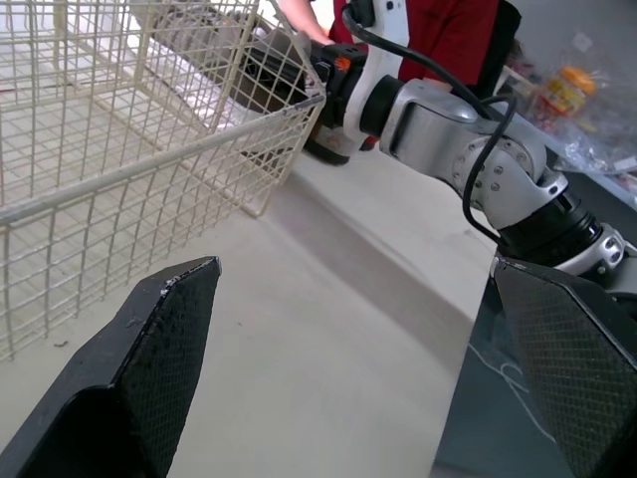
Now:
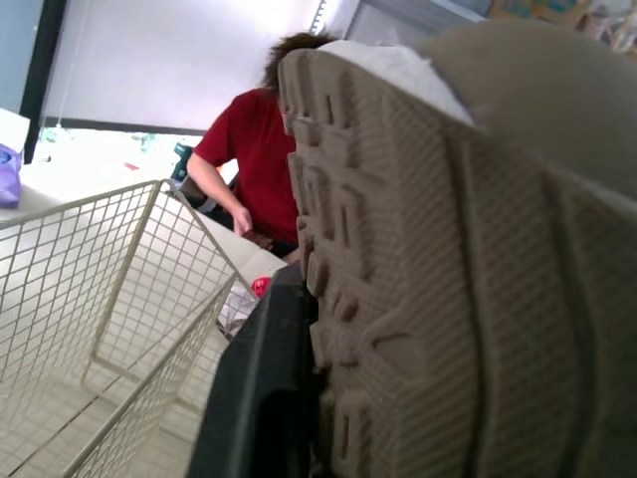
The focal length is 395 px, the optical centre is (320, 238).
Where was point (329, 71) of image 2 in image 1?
out of view
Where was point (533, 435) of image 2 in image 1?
out of view
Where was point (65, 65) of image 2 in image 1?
out of view
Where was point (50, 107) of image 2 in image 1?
out of view
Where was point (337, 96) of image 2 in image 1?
out of view
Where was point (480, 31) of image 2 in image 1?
out of view
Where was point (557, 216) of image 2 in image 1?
out of view
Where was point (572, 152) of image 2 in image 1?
out of view
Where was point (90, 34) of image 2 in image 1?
out of view
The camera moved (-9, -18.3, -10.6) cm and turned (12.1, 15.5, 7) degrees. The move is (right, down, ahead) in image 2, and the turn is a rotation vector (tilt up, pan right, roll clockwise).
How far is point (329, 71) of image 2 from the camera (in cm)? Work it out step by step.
In image 1: out of view, so can't triangulate
Estimated depth ~ 6.5 cm
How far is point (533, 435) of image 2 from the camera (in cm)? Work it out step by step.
In image 1: out of view, so can't triangulate
Estimated depth ~ 5.1 cm
